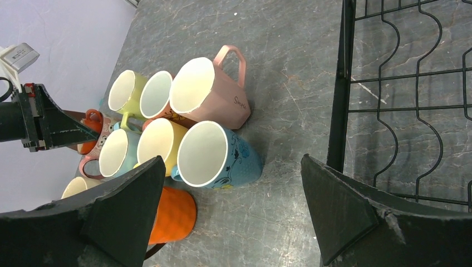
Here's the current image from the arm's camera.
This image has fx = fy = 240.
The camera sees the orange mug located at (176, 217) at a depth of 0.36 metres.
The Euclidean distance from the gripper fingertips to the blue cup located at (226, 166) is 0.12 metres.
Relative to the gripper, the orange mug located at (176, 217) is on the left.
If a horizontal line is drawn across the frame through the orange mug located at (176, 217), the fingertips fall above it.
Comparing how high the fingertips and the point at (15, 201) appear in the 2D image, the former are higher.
